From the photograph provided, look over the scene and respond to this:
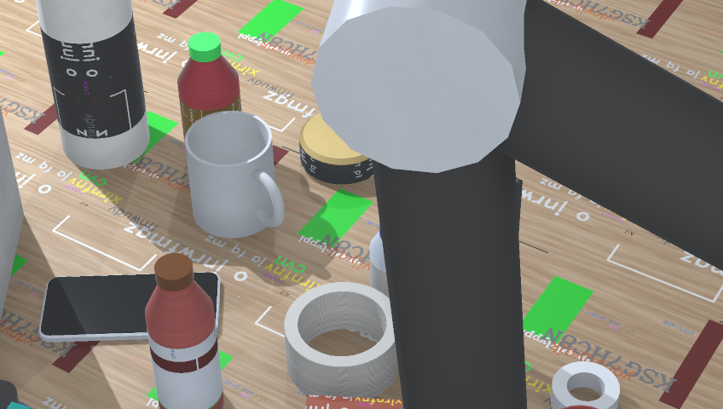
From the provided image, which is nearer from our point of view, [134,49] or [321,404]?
[321,404]

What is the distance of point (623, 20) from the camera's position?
1.741 m

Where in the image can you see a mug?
(235, 187)

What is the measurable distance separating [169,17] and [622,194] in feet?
3.240

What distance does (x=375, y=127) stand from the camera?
2.727ft

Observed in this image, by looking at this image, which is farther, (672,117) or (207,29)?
(207,29)

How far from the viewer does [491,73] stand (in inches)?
31.26

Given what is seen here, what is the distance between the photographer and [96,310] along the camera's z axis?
4.641 feet

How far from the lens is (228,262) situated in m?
1.470

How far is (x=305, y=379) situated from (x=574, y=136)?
55.5 centimetres

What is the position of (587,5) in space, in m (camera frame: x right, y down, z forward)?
(0.252, -0.222, 1.763)

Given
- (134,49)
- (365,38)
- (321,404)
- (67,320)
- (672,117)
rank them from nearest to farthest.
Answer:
(365,38) → (672,117) → (321,404) → (67,320) → (134,49)

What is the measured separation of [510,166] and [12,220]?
704 millimetres

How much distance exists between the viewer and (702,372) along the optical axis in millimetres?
1361

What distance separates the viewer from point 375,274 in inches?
54.63

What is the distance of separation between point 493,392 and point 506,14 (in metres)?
0.286

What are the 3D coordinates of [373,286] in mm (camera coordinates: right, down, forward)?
(10, 73, 1403)

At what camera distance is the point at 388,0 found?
0.782m

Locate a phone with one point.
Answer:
(106, 306)
